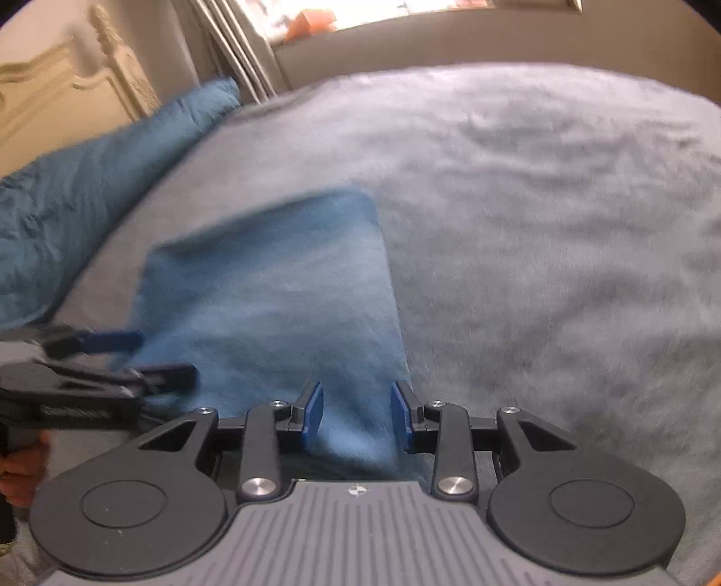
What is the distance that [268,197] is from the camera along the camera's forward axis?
0.406m

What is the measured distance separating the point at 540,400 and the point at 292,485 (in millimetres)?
156

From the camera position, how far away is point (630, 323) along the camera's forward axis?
168mm

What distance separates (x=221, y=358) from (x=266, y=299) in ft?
0.170

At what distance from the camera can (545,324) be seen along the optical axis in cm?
19.3

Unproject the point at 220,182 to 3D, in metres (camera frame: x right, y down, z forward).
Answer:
(-0.237, -0.212, 0.508)

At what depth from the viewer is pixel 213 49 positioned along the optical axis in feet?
3.505

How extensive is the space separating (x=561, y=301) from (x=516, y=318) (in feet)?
0.117

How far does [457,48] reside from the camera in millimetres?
1053

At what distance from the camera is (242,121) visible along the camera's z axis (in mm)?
787

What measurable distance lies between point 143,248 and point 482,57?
1404 millimetres

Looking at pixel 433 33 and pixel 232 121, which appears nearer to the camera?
pixel 232 121

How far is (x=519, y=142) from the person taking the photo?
334 millimetres

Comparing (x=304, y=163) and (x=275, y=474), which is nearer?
(x=275, y=474)

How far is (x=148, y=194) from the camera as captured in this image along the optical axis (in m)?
0.649

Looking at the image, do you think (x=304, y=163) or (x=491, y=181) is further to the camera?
(x=304, y=163)

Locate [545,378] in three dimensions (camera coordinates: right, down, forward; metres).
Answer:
(0.108, 0.041, 0.172)

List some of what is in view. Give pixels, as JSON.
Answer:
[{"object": "cream headboard", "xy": [67, 90]}]
